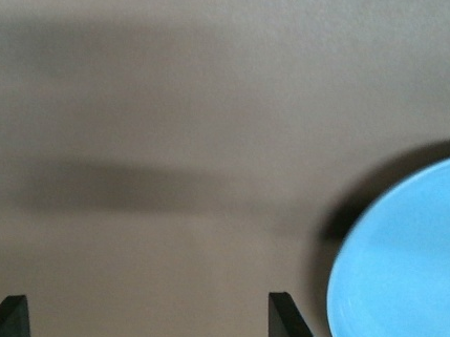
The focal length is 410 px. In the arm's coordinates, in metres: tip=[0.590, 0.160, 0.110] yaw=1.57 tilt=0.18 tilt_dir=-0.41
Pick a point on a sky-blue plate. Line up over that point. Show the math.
Sky-blue plate: at (436, 265)
Spot straight below the gripper: (170, 191)
Offset right in the image ≈ 0.180 m
Offset up in the image ≈ -0.050 m
Image right, in the arm's axes = (cos(yaw), sin(yaw)) = (cos(1.57), sin(1.57)) = (0.001, 1.000)
Image up, in the arm's axes = (-sin(yaw), cos(yaw)) = (-1.000, 0.001)
Move = offset right · image right + offset up · image up = 0.180 · (0.001, 1.000) + (-0.050) · (-1.000, 0.001) = (0.050, 0.180) m
New position = tip + move = (0.590, 0.160) + (0.050, 0.180) = (0.640, 0.340) m
Length of the move = √(0.050² + 0.180²) = 0.187 m
Lined up already (within 0.02 m)? 0.187 ≥ 0.02, so no
